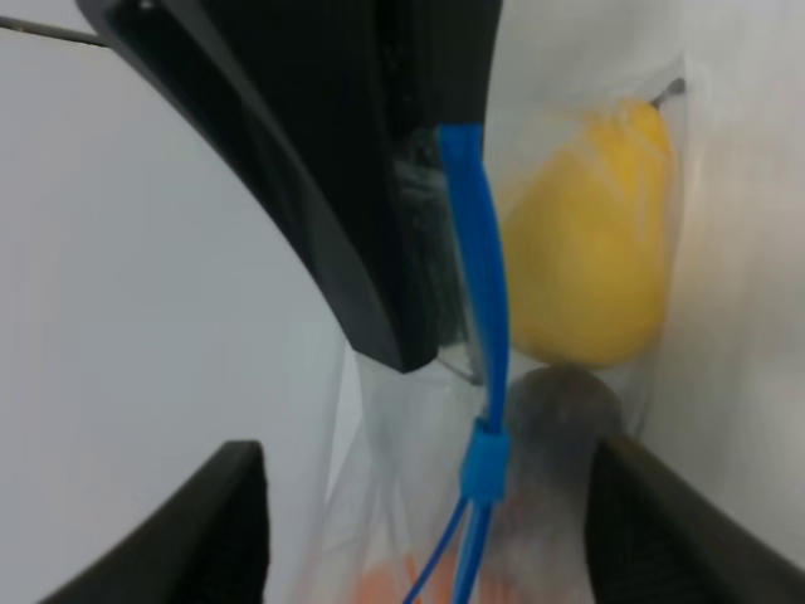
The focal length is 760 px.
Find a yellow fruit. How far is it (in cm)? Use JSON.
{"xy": [591, 251], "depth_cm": 20.5}
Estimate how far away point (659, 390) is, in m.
0.259
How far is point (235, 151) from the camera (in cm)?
11.8
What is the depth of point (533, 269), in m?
0.215
